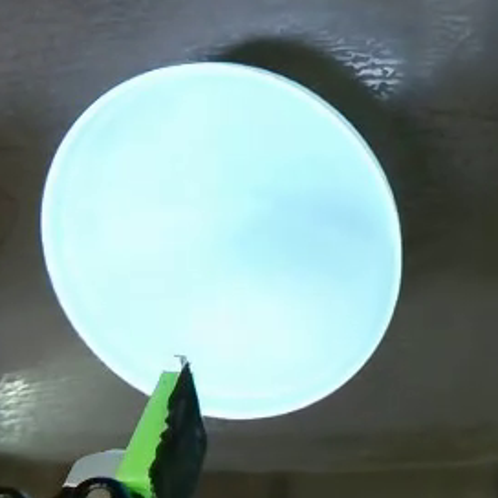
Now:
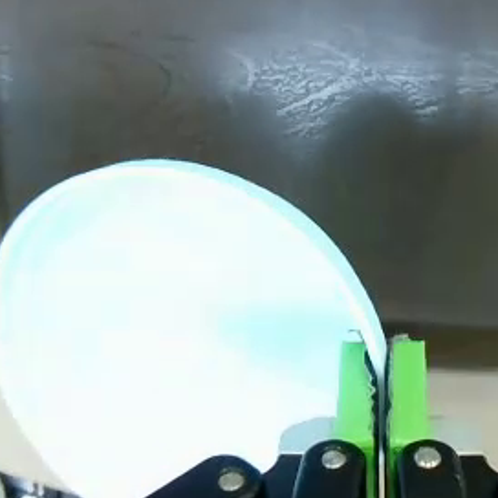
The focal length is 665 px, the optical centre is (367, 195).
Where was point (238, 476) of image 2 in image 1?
on the gripper
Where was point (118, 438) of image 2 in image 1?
out of view
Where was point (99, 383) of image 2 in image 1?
out of view
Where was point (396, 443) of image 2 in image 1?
on the gripper
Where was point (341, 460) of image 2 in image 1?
on the gripper
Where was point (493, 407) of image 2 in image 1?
out of view
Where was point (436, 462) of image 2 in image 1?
on the gripper
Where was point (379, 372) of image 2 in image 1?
on the gripper
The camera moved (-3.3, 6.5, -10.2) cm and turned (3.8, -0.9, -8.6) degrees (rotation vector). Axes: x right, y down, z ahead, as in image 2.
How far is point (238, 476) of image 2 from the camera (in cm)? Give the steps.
In image 1: it moves with the camera, so can't triangulate
Depth by eye ~ 10.2 cm
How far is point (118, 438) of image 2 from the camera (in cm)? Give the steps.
In image 1: out of view, so can't triangulate
Depth by eye ~ 18.3 cm
